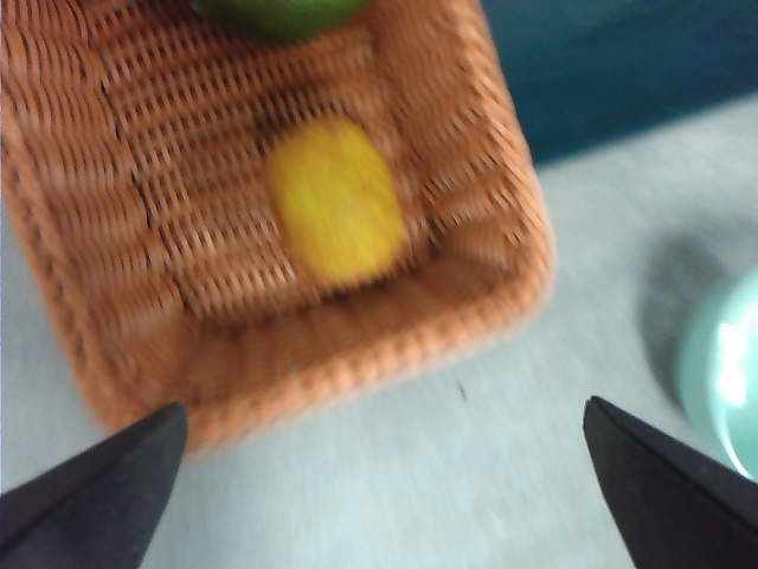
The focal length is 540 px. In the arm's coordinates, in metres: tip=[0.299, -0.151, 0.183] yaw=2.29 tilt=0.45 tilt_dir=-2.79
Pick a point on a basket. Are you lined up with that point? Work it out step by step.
Basket: at (475, 298)
Going straight down, the gripper lands at: (351, 374)
Gap right in the picture ≈ 0.055 m
Gap up in the picture ≈ 0.031 m
Picture right, in the arm's axes = (cos(yaw), sin(yaw)) = (cos(2.29), sin(2.29)) = (-0.659, 0.752)
Picture up, in the arm's axes = (-sin(yaw), cos(yaw)) = (-0.752, -0.659)
Move = gap right × picture right + gap up × picture up = 0.055 × (-0.659, 0.752) + 0.031 × (-0.752, -0.659) = (-0.060, 0.021) m
Target = tip + move = (0.299, -0.151) + (-0.060, 0.021) = (0.239, -0.130) m
Length of the move = √((-0.060)² + 0.021²) = 0.064 m
Lined up (within 0.02 m)? 0.064 ≥ 0.02, so no
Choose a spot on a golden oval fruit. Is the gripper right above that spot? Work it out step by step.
Golden oval fruit: at (334, 202)
Going straight down, the gripper lands at: (351, 374)
Gap right in the picture ≈ -0.006 m
Gap up in the picture ≈ 0.070 m
Picture right, in the arm's axes = (cos(yaw), sin(yaw)) = (cos(2.29), sin(2.29)) = (-0.659, 0.752)
Picture up, in the arm's axes = (-sin(yaw), cos(yaw)) = (-0.752, -0.659)
Move = gap right × picture right + gap up × picture up = -0.006 × (-0.659, 0.752) + 0.070 × (-0.752, -0.659) = (-0.049, -0.051) m
Target = tip + move = (0.299, -0.151) + (-0.049, -0.051) = (0.250, -0.202) m
Length of the move = √((-0.049)² + (-0.051)²) = 0.071 m
Lined up (within 0.02 m)? 0.071 ≥ 0.02, so no
